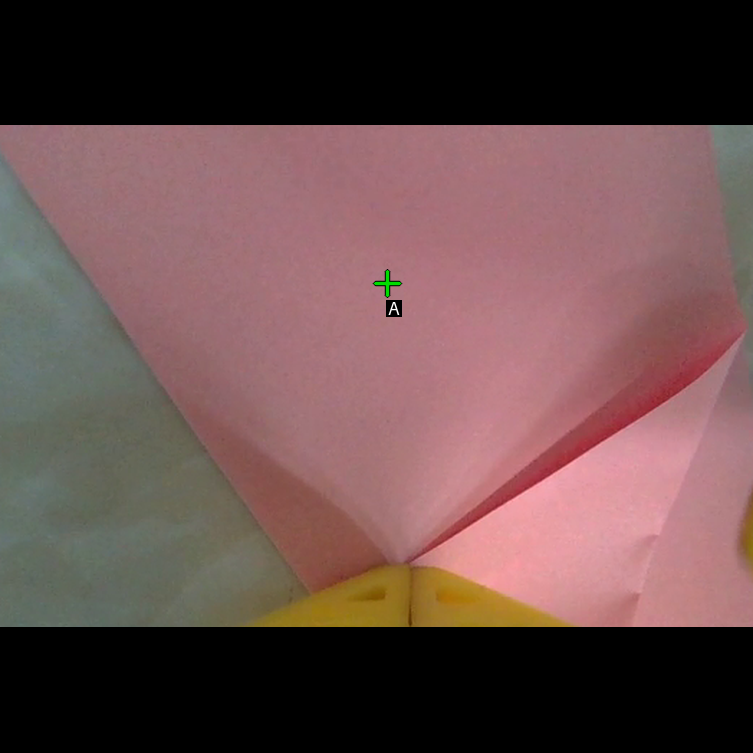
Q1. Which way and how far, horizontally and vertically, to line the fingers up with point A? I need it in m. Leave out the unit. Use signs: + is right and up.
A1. (-0.003, 0.050)

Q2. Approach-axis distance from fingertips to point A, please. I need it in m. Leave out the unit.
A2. 0.008

